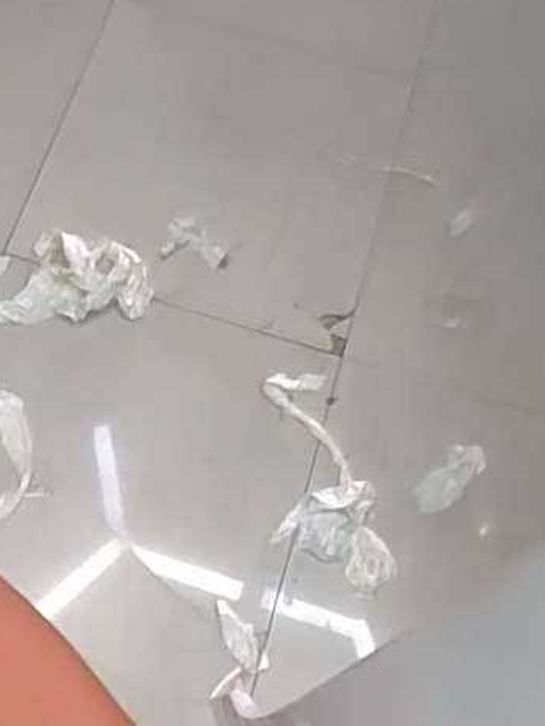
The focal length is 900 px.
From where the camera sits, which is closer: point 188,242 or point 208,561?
point 208,561

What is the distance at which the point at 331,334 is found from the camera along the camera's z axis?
5.054ft

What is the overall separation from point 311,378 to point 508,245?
41.7cm

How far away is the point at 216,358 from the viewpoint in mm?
1498

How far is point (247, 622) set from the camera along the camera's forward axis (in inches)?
52.94

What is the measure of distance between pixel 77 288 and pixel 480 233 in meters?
0.697

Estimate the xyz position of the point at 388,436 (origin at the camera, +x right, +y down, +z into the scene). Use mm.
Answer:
(185, 120, 1482)

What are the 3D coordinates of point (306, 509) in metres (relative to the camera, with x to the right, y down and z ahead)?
(0.053, 0.230, 1.414)

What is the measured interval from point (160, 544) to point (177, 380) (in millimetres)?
267

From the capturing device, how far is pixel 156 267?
159.6 cm

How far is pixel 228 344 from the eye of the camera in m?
1.514

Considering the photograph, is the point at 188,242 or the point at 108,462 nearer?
the point at 108,462

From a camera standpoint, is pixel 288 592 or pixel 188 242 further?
pixel 188 242

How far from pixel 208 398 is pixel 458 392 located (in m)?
0.402

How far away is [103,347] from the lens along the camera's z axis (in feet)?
4.843

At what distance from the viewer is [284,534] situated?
139.3 centimetres

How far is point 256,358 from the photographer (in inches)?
59.22

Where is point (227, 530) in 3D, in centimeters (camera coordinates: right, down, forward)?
(-7.2, 26.4, 141.4)

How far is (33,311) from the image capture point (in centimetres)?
148.5

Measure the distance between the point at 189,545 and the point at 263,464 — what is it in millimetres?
174

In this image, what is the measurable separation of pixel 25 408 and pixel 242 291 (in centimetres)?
42.0
